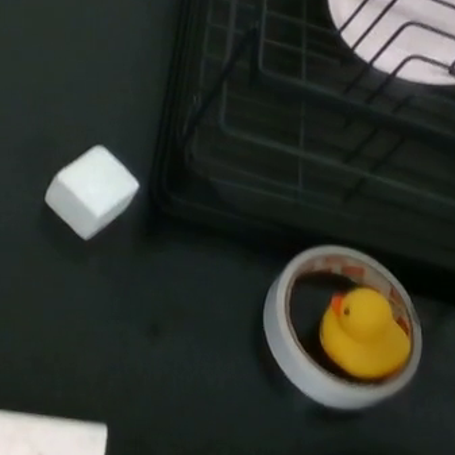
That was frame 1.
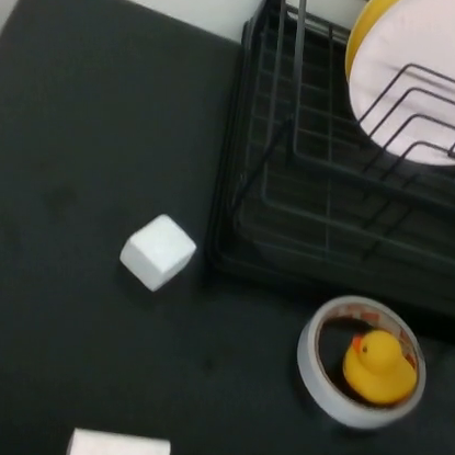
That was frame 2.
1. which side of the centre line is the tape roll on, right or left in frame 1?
Right
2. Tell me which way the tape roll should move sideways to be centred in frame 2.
Left
